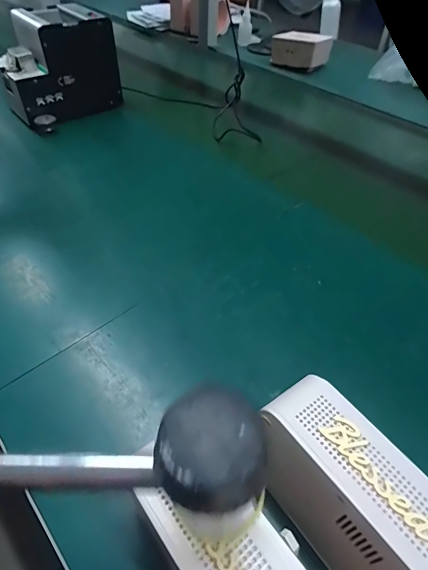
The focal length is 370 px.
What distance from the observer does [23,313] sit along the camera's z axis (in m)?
0.823

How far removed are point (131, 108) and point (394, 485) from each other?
0.774 meters

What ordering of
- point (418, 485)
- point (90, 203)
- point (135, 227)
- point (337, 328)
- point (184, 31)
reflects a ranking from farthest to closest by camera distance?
point (184, 31) > point (135, 227) > point (90, 203) > point (337, 328) > point (418, 485)

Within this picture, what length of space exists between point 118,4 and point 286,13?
0.847 m

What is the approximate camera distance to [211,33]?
3.325 feet

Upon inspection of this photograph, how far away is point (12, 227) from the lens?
2.336 ft

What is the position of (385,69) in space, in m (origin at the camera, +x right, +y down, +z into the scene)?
(0.414, -0.522, 0.884)

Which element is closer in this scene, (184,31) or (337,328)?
(337,328)

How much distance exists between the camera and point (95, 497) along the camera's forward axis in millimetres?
261

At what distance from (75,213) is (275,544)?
2.440 ft

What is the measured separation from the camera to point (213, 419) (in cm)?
10.2

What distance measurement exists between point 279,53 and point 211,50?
229 millimetres

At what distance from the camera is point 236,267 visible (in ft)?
1.344

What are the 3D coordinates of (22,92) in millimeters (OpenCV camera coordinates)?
(-314, -315, 599)

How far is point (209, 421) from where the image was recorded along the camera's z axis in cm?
10.1

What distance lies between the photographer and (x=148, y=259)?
3.020 feet

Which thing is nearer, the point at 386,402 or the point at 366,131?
the point at 386,402

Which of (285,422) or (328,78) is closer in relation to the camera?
(285,422)

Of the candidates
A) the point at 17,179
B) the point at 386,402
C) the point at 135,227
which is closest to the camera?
the point at 386,402

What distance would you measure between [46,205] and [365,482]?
726 millimetres

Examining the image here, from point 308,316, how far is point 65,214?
1.936 feet

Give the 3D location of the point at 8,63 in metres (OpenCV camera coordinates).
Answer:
(-0.345, -0.373, 0.615)

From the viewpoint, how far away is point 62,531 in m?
0.250
